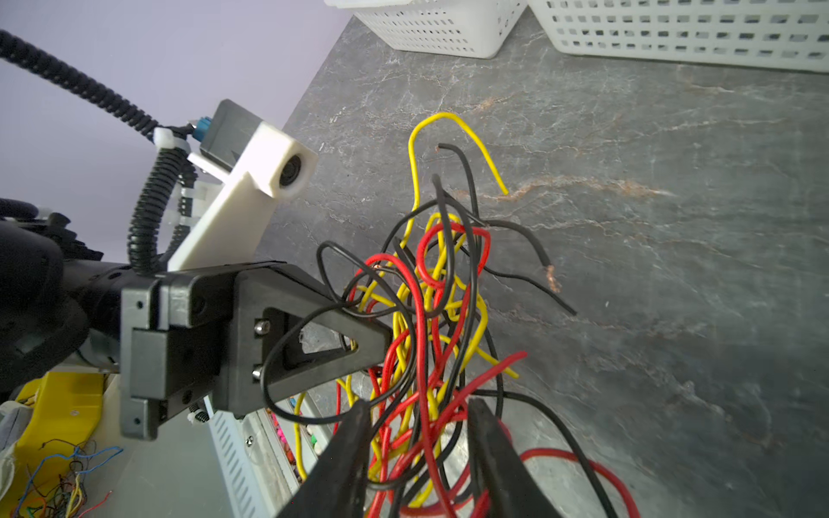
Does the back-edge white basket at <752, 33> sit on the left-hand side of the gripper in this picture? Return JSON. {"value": false}
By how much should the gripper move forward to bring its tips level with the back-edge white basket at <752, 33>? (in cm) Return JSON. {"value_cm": 13}
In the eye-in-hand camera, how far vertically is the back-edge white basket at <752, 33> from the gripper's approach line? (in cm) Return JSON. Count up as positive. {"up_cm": 12}
